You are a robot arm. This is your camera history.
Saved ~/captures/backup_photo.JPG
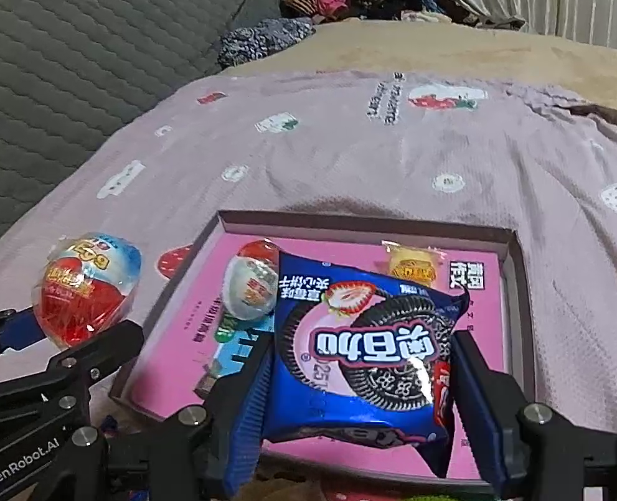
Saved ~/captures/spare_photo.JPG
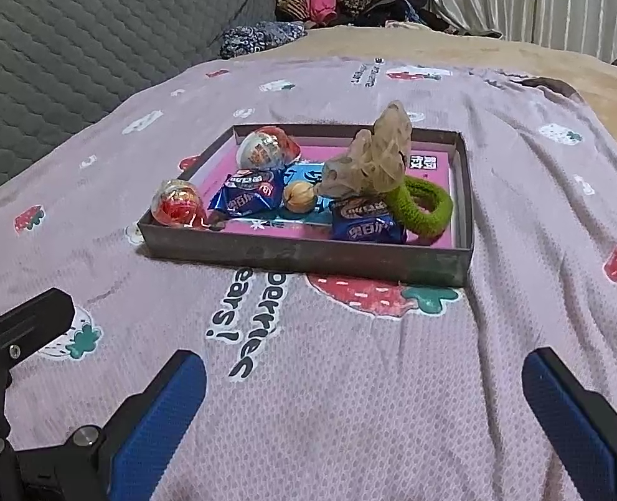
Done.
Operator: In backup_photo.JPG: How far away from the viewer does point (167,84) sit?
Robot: 919 millimeters.
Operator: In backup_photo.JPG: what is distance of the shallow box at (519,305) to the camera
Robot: The shallow box at (519,305) sits about 269 millimeters away.
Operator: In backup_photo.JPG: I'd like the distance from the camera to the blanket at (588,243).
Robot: Somewhere near 309 millimeters.
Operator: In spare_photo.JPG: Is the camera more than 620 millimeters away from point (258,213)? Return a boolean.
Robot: false
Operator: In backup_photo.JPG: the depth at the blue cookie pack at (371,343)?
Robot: About 102 millimeters from the camera.
